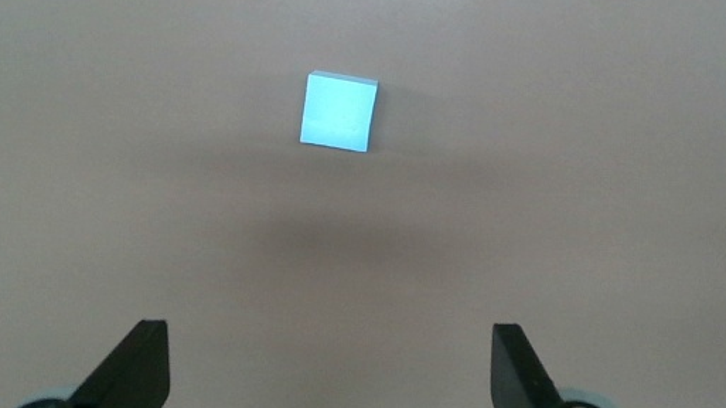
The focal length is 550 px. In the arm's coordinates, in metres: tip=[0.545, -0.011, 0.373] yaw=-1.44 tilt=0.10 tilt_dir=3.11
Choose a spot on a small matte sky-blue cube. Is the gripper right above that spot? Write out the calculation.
Small matte sky-blue cube: pixel (338, 109)
Where the gripper would land: (360, 130)
Offset right in the image ~ -0.019 m
Offset up in the image ~ 0.019 m
Image right, in the arm's axes = (cos(yaw), sin(yaw)) = (cos(-1.44), sin(-1.44)) = (0.130, -0.991)
Image up, in the arm's axes = (-sin(yaw), cos(yaw)) = (0.991, 0.130)
Move = offset right * image right + offset up * image up = -0.019 * (0.130, -0.991) + 0.019 * (0.991, 0.130) = (0.016, 0.021) m
New position = tip + move = (0.545, -0.011) + (0.016, 0.021) = (0.561, 0.010) m
Length of the move = sqrt(0.016**2 + 0.021**2) = 0.026 m
Lined up (within 0.02 m)? 0.026 >= 0.02, so no
